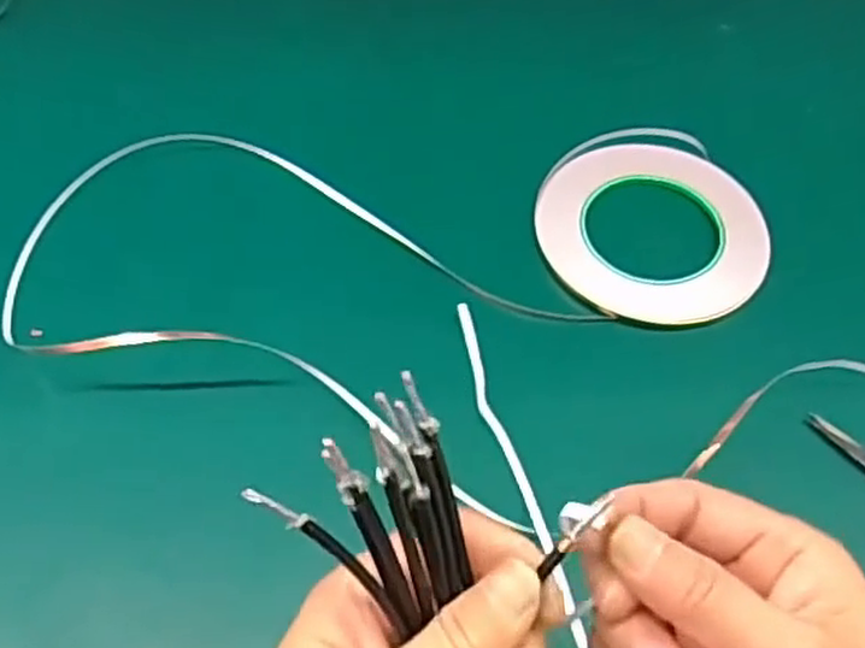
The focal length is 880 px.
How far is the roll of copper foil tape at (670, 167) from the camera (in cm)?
49.6
